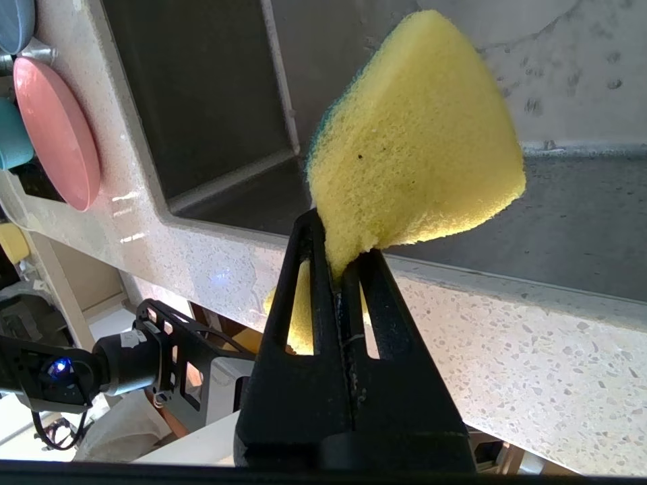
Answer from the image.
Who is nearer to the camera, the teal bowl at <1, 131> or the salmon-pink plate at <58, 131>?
salmon-pink plate
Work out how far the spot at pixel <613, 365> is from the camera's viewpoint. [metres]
0.205
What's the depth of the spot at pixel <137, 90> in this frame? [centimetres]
45.0
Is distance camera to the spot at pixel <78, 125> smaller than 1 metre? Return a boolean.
true
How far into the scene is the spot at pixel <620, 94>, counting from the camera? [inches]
13.6
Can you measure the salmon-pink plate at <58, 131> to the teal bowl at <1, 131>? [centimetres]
18.6
